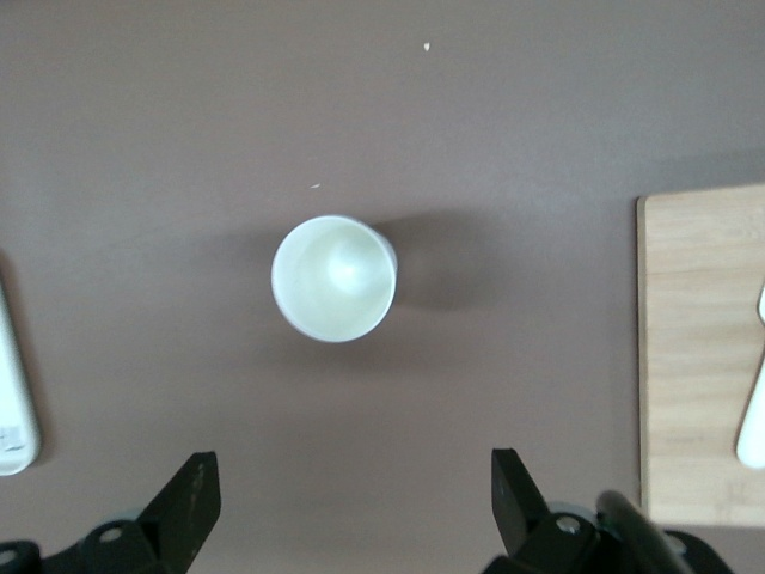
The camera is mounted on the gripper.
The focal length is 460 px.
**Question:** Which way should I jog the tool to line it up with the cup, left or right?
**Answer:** left

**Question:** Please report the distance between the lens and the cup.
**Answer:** around 36.0 cm

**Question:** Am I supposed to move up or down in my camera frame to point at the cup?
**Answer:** up

